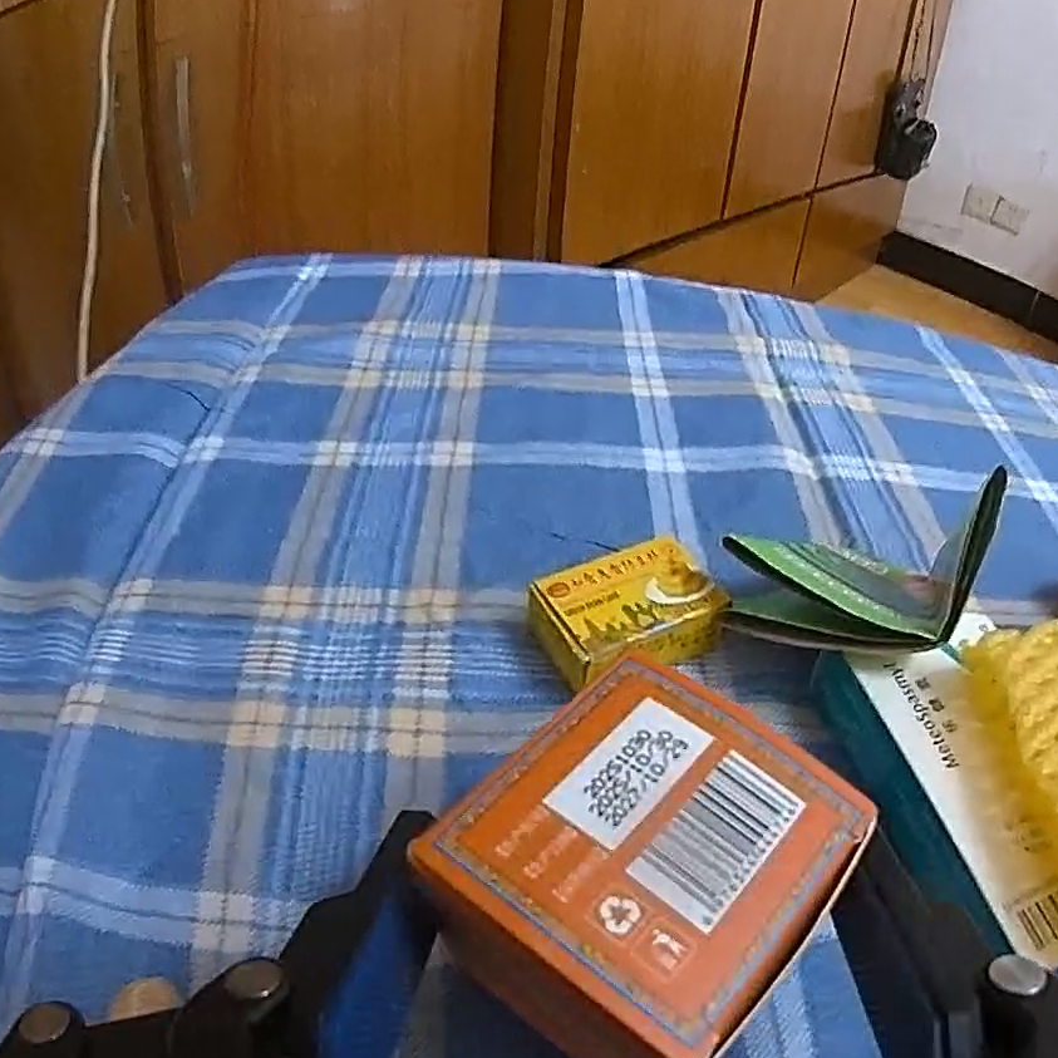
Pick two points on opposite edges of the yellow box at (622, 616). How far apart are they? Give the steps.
Real size ≈ 4.4 cm
Edge pixels: (538, 645), (716, 584)
Apparent size = √((716 − 538)² + (645 − 584)²) = 188 px
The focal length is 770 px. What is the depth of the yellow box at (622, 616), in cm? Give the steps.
Distance = focal length × real size ÷ apparent size = 770 × 4.4 ÷ 188 = 18.0 cm
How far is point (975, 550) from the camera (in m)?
0.162
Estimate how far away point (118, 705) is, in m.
0.151
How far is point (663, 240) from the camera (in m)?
0.963
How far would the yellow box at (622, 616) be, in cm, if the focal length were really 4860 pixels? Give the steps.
Distance = focal length × real size ÷ apparent size = 4860 × 4.4 ÷ 188 = 113.7 cm
